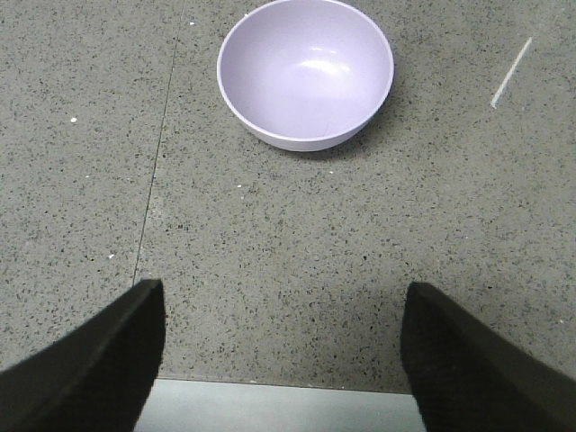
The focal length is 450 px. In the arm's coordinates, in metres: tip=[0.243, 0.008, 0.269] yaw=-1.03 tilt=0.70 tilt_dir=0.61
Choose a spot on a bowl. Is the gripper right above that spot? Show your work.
Bowl: pixel (304, 67)
Where the gripper would land: (298, 339)
Error right in the picture ≈ 0.004 m
Error up in the picture ≈ 0.228 m
Picture right, in the arm's axes = (cos(yaw), sin(yaw)) = (cos(-1.03), sin(-1.03)) = (0.515, -0.857)
Picture up, in the arm's axes = (-sin(yaw), cos(yaw)) = (0.857, 0.515)
Move = error right × picture right + error up × picture up = 0.004 × (0.515, -0.857) + 0.228 × (0.857, 0.515) = (0.197, 0.114) m
Target = tip + move = (0.243, 0.008) + (0.197, 0.114) = (0.440, 0.122) m
Length of the move = √(0.197² + 0.114²) = 0.228 m
Lined up (within 0.02 m)? 0.228 ≥ 0.02, so no
